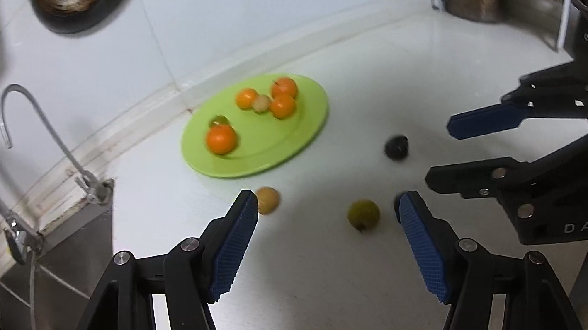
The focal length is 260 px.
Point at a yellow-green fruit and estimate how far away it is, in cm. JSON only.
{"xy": [363, 213], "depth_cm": 20.3}
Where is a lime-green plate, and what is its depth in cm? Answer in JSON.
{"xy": [270, 140], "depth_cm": 32.0}
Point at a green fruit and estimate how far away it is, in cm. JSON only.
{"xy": [219, 119], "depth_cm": 33.7}
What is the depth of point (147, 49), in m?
0.336
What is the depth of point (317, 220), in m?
0.229
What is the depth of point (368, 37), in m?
0.544
